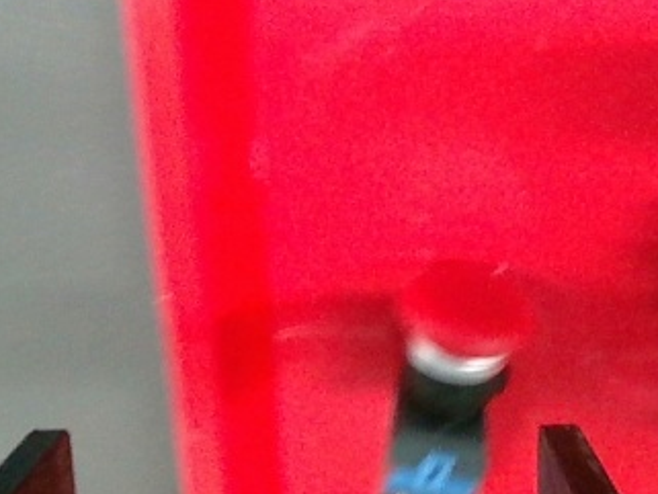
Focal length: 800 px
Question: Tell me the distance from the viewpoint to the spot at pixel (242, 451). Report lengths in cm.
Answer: 27.0 cm

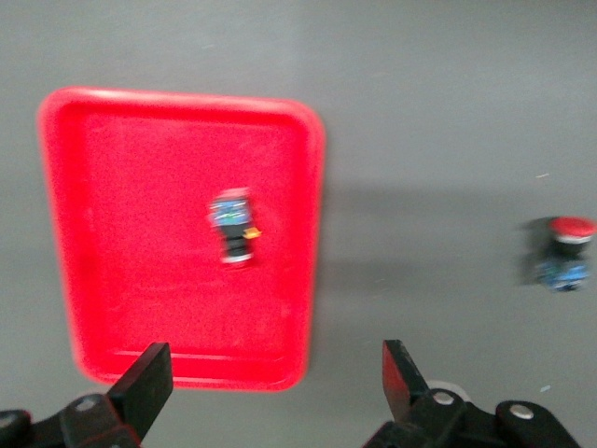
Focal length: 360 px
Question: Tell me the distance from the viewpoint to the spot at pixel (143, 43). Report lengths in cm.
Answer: 34.2 cm

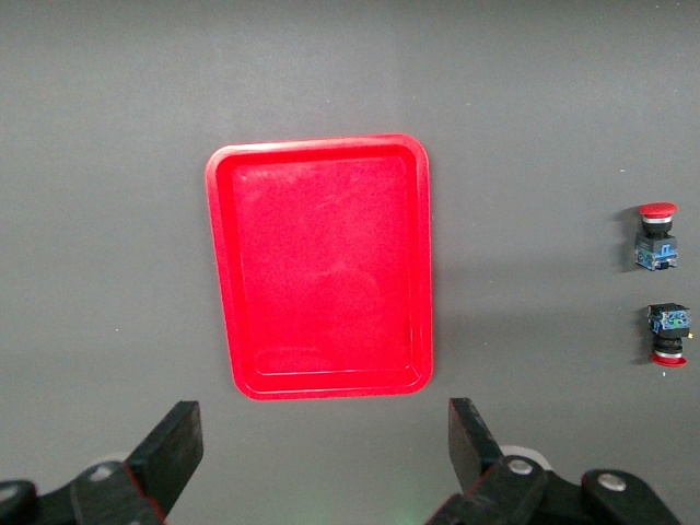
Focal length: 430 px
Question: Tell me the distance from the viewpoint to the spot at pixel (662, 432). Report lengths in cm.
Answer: 60.3 cm

